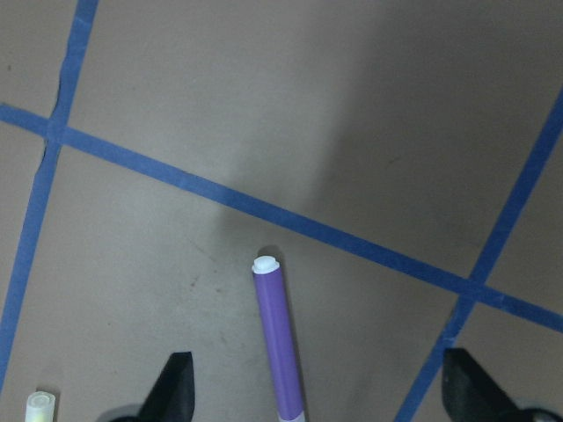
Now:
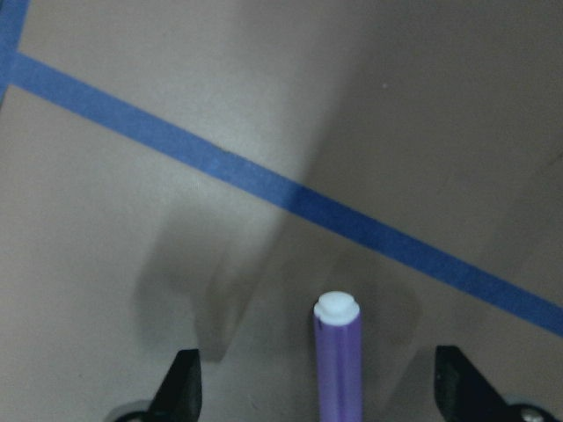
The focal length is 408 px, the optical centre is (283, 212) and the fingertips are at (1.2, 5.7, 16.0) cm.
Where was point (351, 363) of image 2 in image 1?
[278, 299]
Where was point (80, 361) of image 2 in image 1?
[108, 313]
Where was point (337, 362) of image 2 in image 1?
[269, 299]
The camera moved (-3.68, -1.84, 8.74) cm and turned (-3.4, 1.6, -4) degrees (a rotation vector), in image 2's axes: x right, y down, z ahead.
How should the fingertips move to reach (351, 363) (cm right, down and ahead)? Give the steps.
In image 1: (278, 299)
Lens distortion: small
With the camera's turn undone = (278, 299) rotated by (3.4, -1.6, 4) degrees = (262, 273)
Shift in y = 273 - 363 = -90 px
Pixels from centre = 273 - 212 = 61 px
Depth = (focal length * move down - pixels from centre * move ahead) / shift = (408 * (-1.84) - 61 * 8.74) / (-90) = (-750.72 - 533.14) / (-90) = -1283.86 / (-90) = 14.3 cm
Right of the camera = (x - centre x) * depth / focal length = (351 - 283) * 14.3 / 408 = 2.4 cm
Down from the camera = (y - centre y) * depth / focal length = (363 - 212) * 14.3 / 408 = 5.3 cm
From the fingertips = (right, down, depth) - fingertips = (2.4, 5.3, 14.3) - (1.2, 5.7, 16.0) = (1.2, -0.4, -1.7) cm
Between the fingers? yes
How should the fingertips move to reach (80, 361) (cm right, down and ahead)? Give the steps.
In image 1: (108, 313)
Lens distortion: small
With the camera's turn undone = (108, 313) rotated by (3.4, -1.6, 4) degrees = (91, 276)
Shift in y = 276 - 361 = -85 px
Pixels from centre = 276 - 212 = 64 px
Depth = (focal length * move down - pixels from centre * move ahead) / shift = (408 * (-1.84) - 64 * 8.74) / (-85) = (-750.72 - 559.36) / (-85) = -1310.08 / (-85) = 15.4 cm
Right of the camera = (x - centre x) * depth / focal length = (80 - 283) * 15.4 / 408 = -7.7 cm
Down from the camera = (y - centre y) * depth / focal length = (361 - 212) * 15.4 / 408 = 5.6 cm
From the fingertips = (right, down, depth) - fingertips = (-7.7, 5.6, 15.4) - (1.2, 5.7, 16.0) = (-8.9, -0.1, -0.6) cm
Between the fingers? no
